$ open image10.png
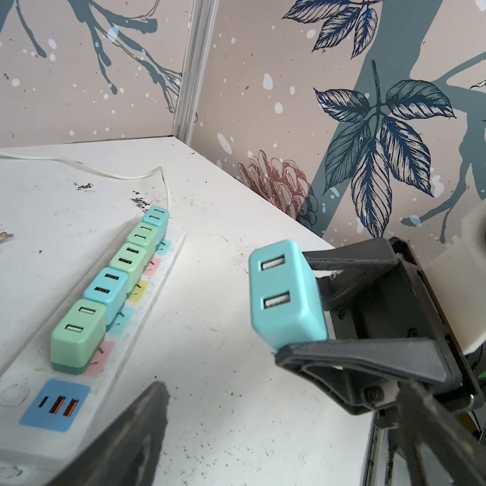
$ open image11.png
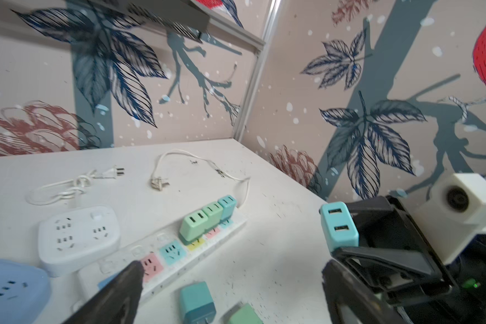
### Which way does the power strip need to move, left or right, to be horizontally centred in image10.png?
right

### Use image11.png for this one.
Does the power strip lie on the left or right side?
left

